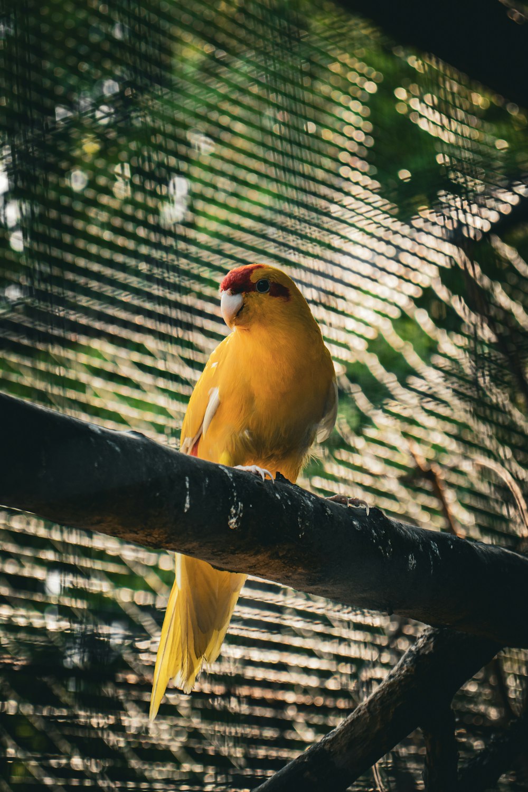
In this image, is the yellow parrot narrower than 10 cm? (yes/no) yes
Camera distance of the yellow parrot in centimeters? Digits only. 50.2
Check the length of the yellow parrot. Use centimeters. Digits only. 24.5
